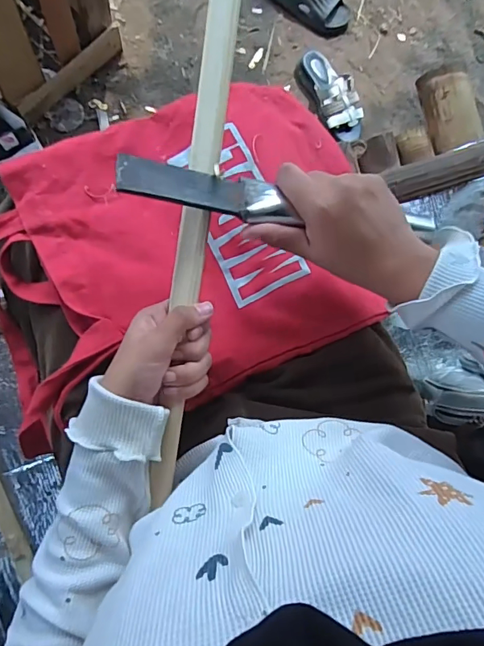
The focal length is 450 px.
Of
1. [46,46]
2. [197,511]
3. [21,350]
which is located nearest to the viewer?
[197,511]

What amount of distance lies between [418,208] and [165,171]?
1.226 feet

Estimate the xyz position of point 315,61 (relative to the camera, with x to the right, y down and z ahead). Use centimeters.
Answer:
(17.8, -63.4, 113.0)

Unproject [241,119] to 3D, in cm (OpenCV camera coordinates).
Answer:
(-0.1, -21.2, 48.2)

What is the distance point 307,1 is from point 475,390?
43.76 inches

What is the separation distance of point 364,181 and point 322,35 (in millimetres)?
1061

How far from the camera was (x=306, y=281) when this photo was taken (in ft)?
1.451

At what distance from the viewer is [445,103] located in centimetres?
58.9

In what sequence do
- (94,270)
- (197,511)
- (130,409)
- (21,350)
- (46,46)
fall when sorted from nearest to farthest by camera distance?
(197,511)
(130,409)
(94,270)
(21,350)
(46,46)

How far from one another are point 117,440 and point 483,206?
20.84 inches

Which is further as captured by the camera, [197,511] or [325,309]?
[325,309]

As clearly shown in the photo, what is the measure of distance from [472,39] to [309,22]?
1.546ft

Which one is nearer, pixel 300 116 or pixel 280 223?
pixel 280 223

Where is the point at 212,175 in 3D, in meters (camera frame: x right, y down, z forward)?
(-0.022, -0.113, 0.352)

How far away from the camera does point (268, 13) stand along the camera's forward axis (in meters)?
1.160

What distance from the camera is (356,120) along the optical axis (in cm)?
111.1

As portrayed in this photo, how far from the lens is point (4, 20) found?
79.7 cm

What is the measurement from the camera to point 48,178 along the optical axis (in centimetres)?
43.8

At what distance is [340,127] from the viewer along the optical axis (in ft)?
3.640

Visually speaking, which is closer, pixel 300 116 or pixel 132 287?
pixel 132 287

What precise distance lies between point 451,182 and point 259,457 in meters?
0.460

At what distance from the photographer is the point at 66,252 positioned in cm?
42.4

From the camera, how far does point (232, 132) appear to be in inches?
18.68
